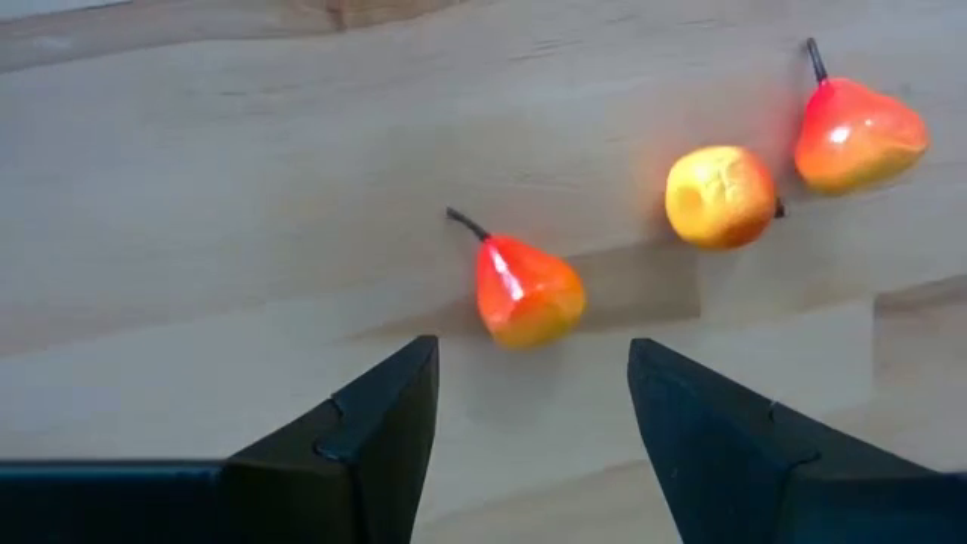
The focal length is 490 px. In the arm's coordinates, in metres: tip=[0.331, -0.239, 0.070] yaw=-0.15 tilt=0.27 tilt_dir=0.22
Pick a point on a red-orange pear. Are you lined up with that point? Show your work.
Red-orange pear: at (526, 292)
Where the gripper would land: (496, 318)
Gap right in the image ~ 0.008 m
Gap up in the image ~ 0.007 m
Image right, in the arm's axes = (cos(yaw), sin(yaw)) = (cos(-0.15), sin(-0.15)) = (0.989, -0.149)
Image up, in the arm's axes = (-sin(yaw), cos(yaw)) = (0.149, 0.989)
Move = gap right * image right + gap up * image up = 0.008 * (0.989, -0.149) + 0.007 * (0.149, 0.989) = (0.009, 0.006) m
Goal = tip + move = (0.331, -0.239) + (0.009, 0.006) = (0.340, -0.233) m
Distance to move = sqrt(0.009**2 + 0.006**2) = 0.011 m
Lined up (within 0.02 m)? 0.011 < 0.02, so yes
